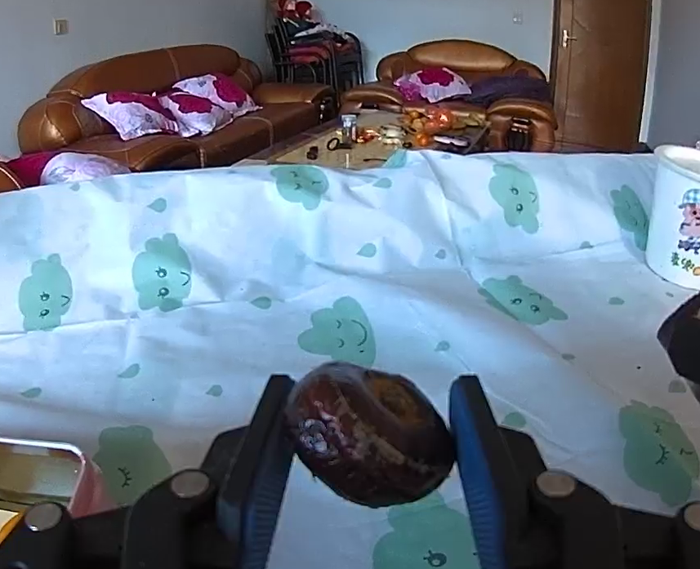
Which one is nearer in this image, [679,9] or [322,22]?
[679,9]

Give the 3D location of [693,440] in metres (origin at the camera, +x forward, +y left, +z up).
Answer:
(0.195, -0.168, -0.079)

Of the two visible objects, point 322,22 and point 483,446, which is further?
point 322,22

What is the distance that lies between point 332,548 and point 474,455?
0.109 m

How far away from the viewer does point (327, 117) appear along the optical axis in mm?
3509

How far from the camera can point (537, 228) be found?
391 mm

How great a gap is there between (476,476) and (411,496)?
0.055 ft

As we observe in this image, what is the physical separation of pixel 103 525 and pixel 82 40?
315.0 centimetres

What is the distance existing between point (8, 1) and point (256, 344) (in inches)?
108.22

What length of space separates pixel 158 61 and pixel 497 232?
3041 mm

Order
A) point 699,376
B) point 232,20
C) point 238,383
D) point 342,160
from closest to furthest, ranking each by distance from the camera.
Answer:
1. point 699,376
2. point 238,383
3. point 342,160
4. point 232,20

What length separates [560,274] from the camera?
353mm

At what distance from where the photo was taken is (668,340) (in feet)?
0.436

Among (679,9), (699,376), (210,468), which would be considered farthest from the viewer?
(679,9)

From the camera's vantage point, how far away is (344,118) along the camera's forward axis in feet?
6.477

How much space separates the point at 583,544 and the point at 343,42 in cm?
437.8

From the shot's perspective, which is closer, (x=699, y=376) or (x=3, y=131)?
(x=699, y=376)

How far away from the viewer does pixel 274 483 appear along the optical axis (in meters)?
0.090

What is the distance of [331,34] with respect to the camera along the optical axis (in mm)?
3769

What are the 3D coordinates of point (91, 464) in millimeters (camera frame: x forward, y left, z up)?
(150, 90, -63)

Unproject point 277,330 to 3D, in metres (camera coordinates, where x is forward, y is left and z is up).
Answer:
(0.302, 0.044, -0.028)

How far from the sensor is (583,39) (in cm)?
349.8

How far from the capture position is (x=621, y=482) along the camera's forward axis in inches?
7.21
